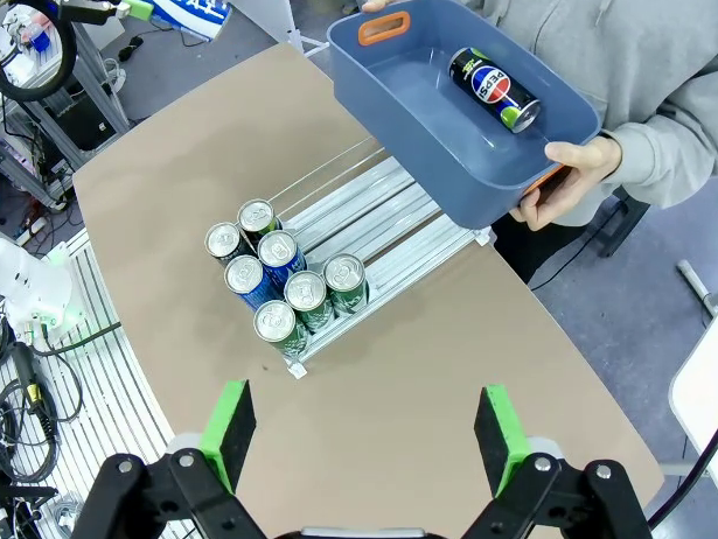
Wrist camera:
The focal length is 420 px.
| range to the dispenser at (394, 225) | 68.7 cm. |
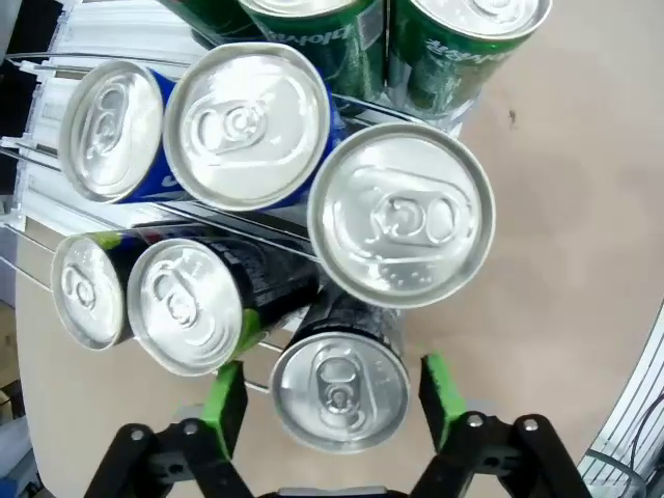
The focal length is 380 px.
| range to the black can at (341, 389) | 13.0 cm. |
